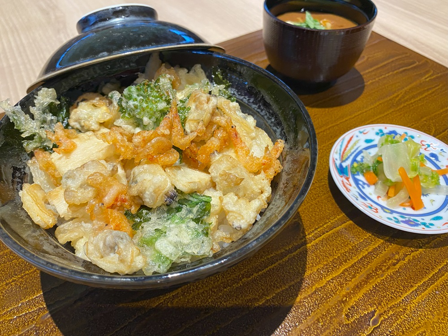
Q1. Okay, and how long is the lid knob? Tell me briefly.
A1. Around 2.3 inches, longest side.

Q2. How long is the black bowl lid, measured along its longest visible side? Answer in a sentence.
A2. I make the black bowl lid about 5.0 inches.

Q3. i need the depth for the lid knob
Tell me briefly.
A3. About 10.8 inches.

Q4. From this vantage point, how far off is the black bowl lid? Answer in a sentence.
A4. The camera is 9.5 inches from the black bowl lid.

